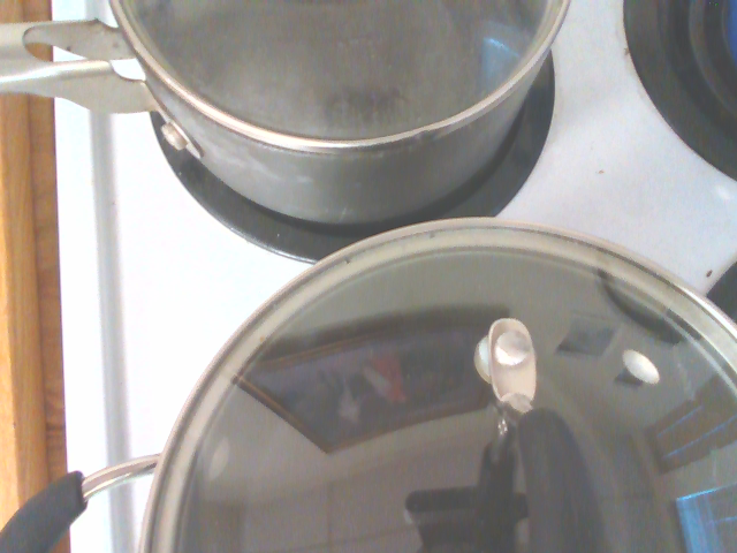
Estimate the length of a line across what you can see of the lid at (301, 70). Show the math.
Real span ≈ 12.5 cm
Endpoints: (153, 70), (519, 70)
Span in pixels = 519 − 153 = 366 px
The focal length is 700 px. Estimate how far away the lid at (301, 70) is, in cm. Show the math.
Distance = focal length × real span ÷ span in pixels = 700 × 12.5 ÷ 366 = 23.9 cm
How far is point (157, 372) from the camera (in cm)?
30.6
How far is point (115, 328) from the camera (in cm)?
30.8
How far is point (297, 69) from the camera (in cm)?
24.9
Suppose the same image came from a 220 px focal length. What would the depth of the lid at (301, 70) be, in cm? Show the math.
Distance = focal length × real span ÷ span in pixels = 220 × 12.5 ÷ 366 = 7.5 cm
